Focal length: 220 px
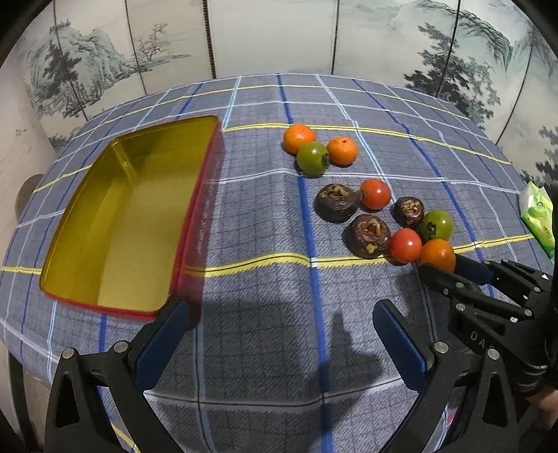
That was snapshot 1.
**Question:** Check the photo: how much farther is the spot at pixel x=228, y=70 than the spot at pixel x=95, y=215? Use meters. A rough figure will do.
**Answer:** Roughly 0.51 m

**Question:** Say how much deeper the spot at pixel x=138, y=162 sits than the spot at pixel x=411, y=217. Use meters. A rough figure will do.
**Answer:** Roughly 0.08 m

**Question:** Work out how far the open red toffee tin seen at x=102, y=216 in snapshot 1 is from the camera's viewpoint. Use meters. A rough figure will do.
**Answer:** Roughly 0.21 m

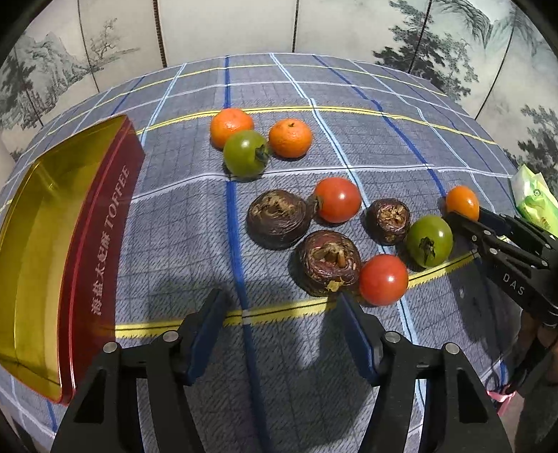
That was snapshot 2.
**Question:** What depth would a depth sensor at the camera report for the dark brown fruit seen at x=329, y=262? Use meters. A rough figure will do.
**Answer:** Roughly 0.11 m

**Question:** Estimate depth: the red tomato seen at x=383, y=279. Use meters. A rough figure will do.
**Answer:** Roughly 0.11 m

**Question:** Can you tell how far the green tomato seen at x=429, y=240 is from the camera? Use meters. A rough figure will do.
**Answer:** Roughly 0.12 m

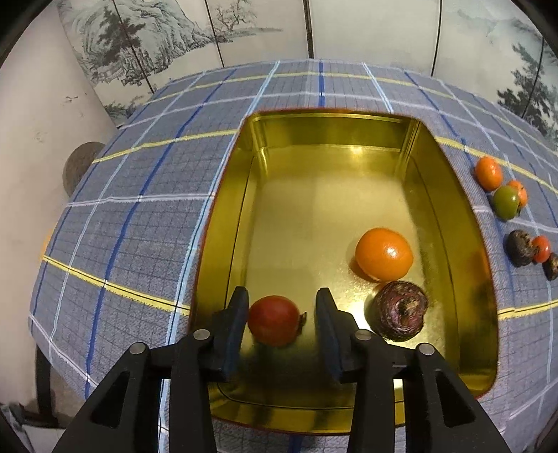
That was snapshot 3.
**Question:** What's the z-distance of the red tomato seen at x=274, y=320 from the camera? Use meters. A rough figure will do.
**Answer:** Roughly 0.11 m

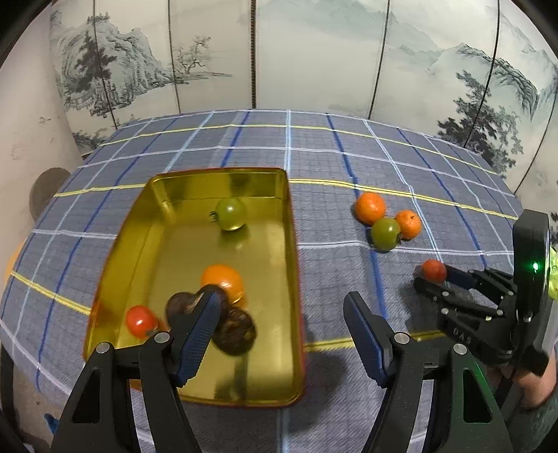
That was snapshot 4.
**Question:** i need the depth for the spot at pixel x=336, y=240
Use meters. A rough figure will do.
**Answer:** Roughly 0.24 m

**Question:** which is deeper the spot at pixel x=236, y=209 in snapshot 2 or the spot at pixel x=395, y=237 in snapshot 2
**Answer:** The spot at pixel x=236, y=209 in snapshot 2

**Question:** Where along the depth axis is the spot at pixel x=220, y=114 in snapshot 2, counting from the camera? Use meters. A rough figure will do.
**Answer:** Roughly 0.17 m

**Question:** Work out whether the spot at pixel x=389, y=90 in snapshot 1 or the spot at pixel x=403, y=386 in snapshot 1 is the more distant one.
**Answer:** The spot at pixel x=389, y=90 in snapshot 1

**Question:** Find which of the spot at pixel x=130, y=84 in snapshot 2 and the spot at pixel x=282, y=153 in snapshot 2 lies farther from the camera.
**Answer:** The spot at pixel x=130, y=84 in snapshot 2

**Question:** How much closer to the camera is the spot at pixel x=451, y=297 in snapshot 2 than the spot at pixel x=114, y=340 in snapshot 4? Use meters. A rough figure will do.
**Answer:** 0.02 m

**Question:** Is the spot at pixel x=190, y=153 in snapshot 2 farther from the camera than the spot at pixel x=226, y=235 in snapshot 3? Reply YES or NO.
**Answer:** YES

